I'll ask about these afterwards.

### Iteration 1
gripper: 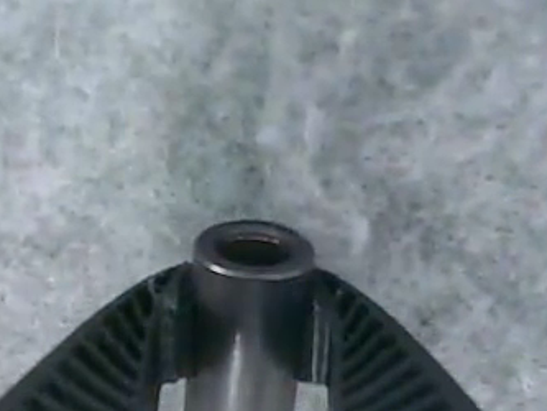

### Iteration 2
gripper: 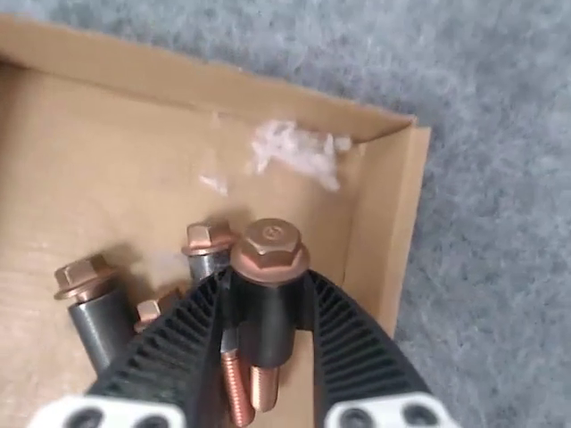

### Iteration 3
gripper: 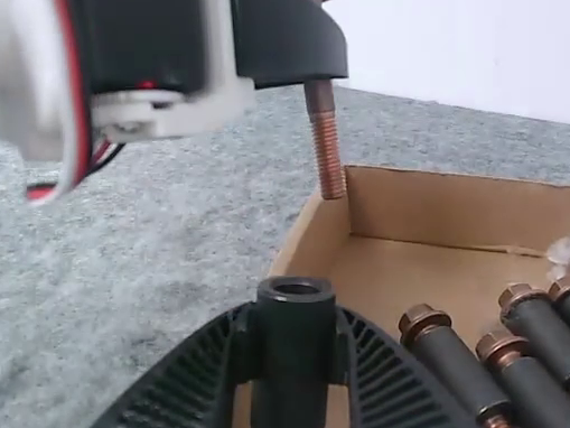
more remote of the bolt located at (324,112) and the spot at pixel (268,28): The bolt located at (324,112)
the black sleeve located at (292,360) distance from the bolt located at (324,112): 2.7 inches
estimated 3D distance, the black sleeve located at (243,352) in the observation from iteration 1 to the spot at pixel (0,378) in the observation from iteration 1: 2.2 inches
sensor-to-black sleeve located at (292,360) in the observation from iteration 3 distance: 4.6 inches
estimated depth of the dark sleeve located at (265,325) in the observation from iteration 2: 4.7 inches
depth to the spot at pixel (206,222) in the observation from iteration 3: 10.6 inches
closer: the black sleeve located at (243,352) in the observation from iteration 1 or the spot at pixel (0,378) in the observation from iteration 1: The black sleeve located at (243,352) in the observation from iteration 1
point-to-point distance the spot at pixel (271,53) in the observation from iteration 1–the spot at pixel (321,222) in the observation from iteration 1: 1.2 inches
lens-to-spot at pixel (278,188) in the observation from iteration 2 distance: 7.0 inches
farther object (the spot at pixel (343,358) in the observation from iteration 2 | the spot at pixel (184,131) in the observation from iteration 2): The spot at pixel (184,131) in the observation from iteration 2
